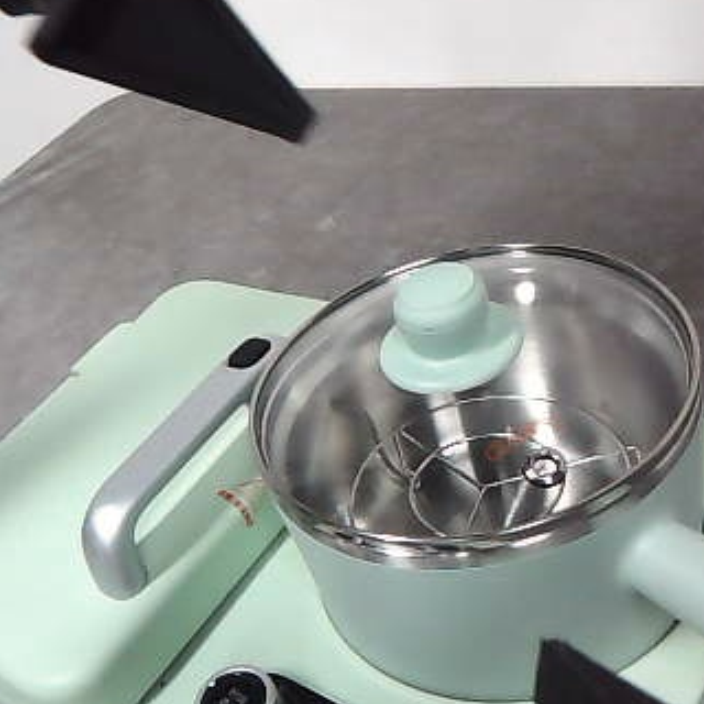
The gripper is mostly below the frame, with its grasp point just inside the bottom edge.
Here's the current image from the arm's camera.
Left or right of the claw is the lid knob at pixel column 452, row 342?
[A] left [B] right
B
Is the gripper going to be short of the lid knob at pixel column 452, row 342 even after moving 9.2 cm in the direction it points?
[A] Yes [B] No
A
